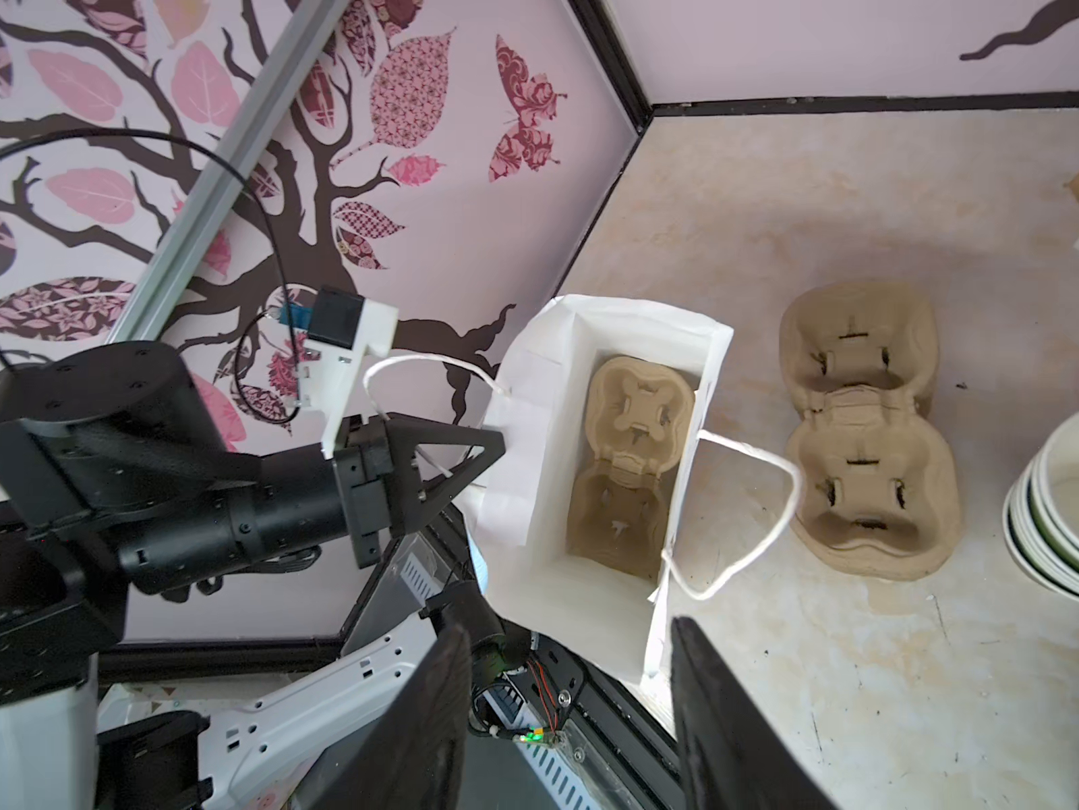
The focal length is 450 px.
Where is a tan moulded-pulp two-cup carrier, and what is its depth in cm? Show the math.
Position in the image: (879, 516)
Endpoints: (853, 282), (882, 577)
Apparent size = √((882 - 853)² + (577 - 282)²) = 296 px
Actual size ≈ 21.6 cm
Depth = focal length · actual size / apparent size = 450 · 21.6 / 296 = 32.8 cm
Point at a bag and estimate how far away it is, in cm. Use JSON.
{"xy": [555, 372], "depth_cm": 32.9}
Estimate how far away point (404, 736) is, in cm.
6.5
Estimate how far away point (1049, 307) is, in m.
0.407
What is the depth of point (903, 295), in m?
0.359
